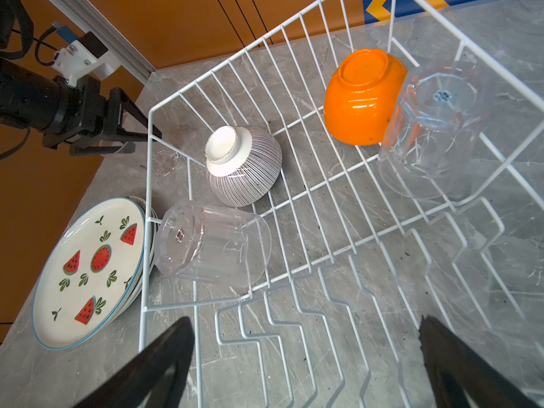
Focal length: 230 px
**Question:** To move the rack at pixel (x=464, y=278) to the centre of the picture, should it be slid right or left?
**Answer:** left

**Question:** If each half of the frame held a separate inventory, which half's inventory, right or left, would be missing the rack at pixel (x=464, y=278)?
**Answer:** left

